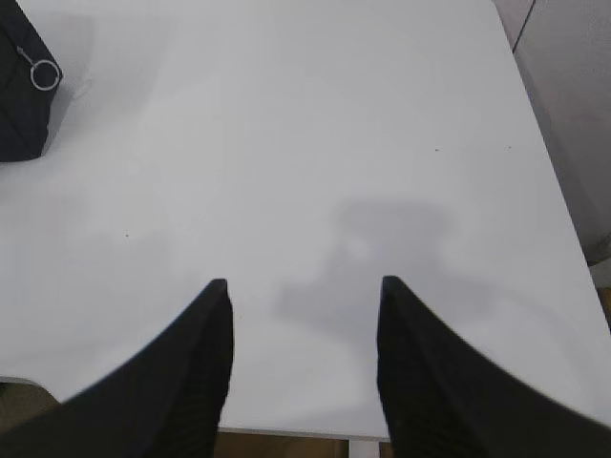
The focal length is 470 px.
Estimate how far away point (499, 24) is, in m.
0.61
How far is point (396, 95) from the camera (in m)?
0.53
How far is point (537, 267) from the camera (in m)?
0.40
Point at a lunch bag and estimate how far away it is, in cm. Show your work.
Location: (19, 94)
Opposite edges: (31, 24), (31, 159)
Size in pixels = 159 - 24 = 135 px
Real size ≈ 12.8 cm
Depth = focal length · real size / size in pixels = 470 · 12.8 / 135 = 44.6 cm
